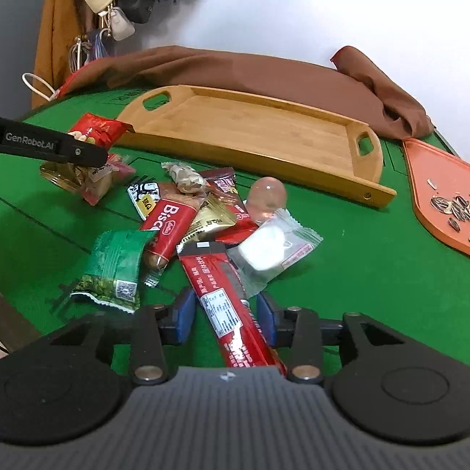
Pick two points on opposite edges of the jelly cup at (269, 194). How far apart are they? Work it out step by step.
Actual span ≈ 3.8 cm
Edges: (246, 210), (284, 185)
Span in pixels = √((284 − 246)² + (210 − 185)²) = 45 px
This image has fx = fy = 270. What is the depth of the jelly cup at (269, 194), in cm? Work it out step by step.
Distance = focal length × actual span ÷ span in pixels = 270 × 3.8 ÷ 45 = 22.8 cm
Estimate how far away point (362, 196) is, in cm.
26.2
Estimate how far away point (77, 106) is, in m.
0.476
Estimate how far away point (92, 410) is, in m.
0.040
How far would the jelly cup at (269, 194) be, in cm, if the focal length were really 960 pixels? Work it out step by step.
Distance = focal length × actual span ÷ span in pixels = 960 × 3.8 ÷ 45 = 81.1 cm
